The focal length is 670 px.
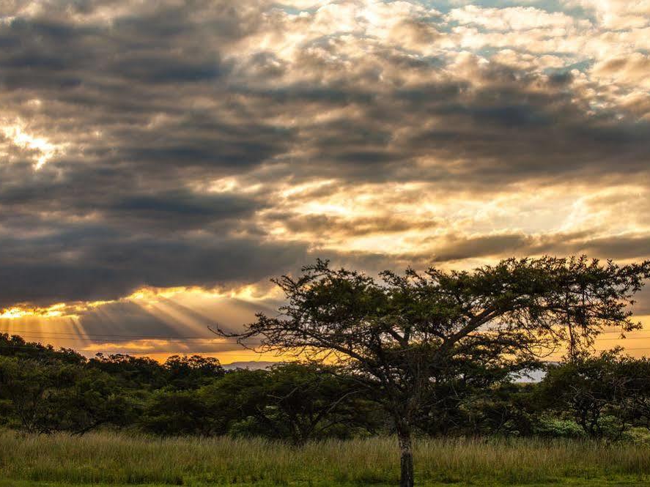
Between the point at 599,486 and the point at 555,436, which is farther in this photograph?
the point at 555,436

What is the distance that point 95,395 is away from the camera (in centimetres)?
4283

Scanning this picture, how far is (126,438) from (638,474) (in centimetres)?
2202

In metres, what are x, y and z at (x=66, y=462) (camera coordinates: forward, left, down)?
(25.07, 9.65, 8.18)

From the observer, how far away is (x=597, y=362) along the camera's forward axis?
3040cm

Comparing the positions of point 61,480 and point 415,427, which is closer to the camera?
point 61,480

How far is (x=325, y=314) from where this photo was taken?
21142 millimetres

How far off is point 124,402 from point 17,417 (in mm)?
10058

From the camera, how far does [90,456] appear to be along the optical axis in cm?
2683

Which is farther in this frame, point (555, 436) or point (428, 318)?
point (555, 436)

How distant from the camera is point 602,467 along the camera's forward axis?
2501 centimetres

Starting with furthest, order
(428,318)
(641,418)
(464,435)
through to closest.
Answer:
(464,435) > (641,418) > (428,318)

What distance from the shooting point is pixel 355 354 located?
66.0 ft

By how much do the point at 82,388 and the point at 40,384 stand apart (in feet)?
8.76

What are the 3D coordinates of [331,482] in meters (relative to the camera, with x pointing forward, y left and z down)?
(23.01, -0.23, 8.25)

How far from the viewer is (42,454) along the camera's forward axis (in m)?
26.4

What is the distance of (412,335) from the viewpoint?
2055 centimetres

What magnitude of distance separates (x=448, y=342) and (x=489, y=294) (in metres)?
2.20

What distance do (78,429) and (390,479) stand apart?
27.7 metres

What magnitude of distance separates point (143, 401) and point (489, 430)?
24.3 meters

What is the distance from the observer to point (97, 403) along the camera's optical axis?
43.1 metres

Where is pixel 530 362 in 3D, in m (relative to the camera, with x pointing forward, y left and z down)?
(35.56, -10.95, 6.38)

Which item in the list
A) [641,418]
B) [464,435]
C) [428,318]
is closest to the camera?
[428,318]
